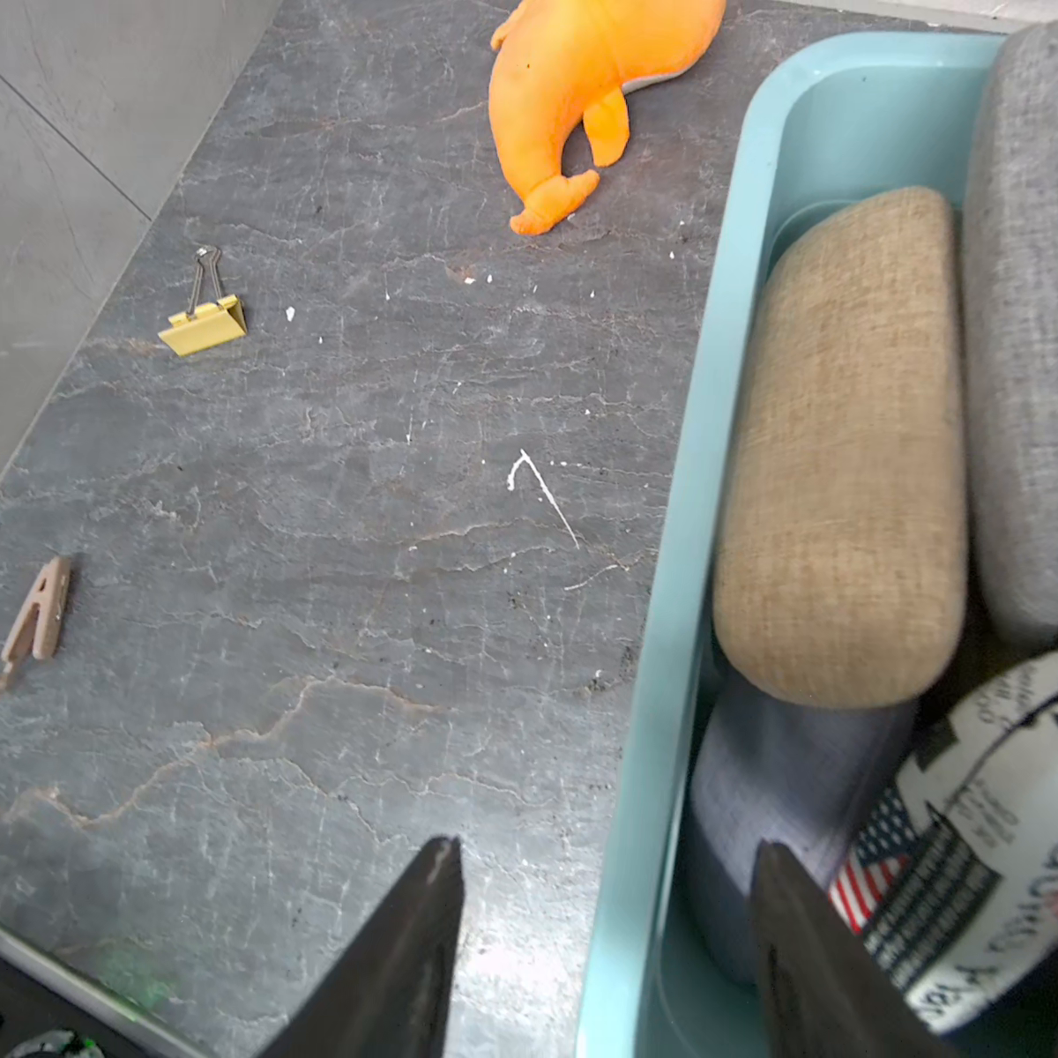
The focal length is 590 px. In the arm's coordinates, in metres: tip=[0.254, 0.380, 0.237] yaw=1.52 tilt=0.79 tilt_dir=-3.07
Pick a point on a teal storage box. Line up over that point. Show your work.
Teal storage box: pixel (665, 586)
Spot straight below the gripper: (639, 828)
Gap right in the picture ≈ 0.006 m
Gap up in the picture ≈ 0.053 m
Picture right, in the arm's axes = (cos(yaw), sin(yaw)) = (cos(1.52), sin(1.52)) = (0.051, 0.999)
Picture up, in the arm's axes = (-sin(yaw), cos(yaw)) = (-0.999, 0.051)
Move = gap right × picture right + gap up × picture up = 0.006 × (0.051, 0.999) + 0.053 × (-0.999, 0.051) = (-0.053, 0.009) m
Goal = tip + move = (0.254, 0.380) + (-0.053, 0.009) = (0.201, 0.389) m
Distance to move = √((-0.053)² + 0.009²) = 0.054 m
Lined up already (within 0.02 m)? 0.054 ≥ 0.02, so no
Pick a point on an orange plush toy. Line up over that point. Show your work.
Orange plush toy: pixel (577, 85)
Spot straight below the gripper: (639, 828)
Gap right in the picture ≈ -0.048 m
Gap up in the picture ≈ 0.393 m
Picture right, in the arm's axes = (cos(yaw), sin(yaw)) = (cos(1.52), sin(1.52)) = (0.051, 0.999)
Picture up, in the arm's axes = (-sin(yaw), cos(yaw)) = (-0.999, 0.051)
Move = gap right × picture right + gap up × picture up = -0.048 × (0.051, 0.999) + 0.393 × (-0.999, 0.051) = (-0.395, -0.028) m
Goal = tip + move = (0.254, 0.380) + (-0.395, -0.028) = (-0.141, 0.352) m
Distance to move = √((-0.395)² + (-0.028)²) = 0.396 m
Lined up already (within 0.02 m)? 0.396 ≥ 0.02, so no
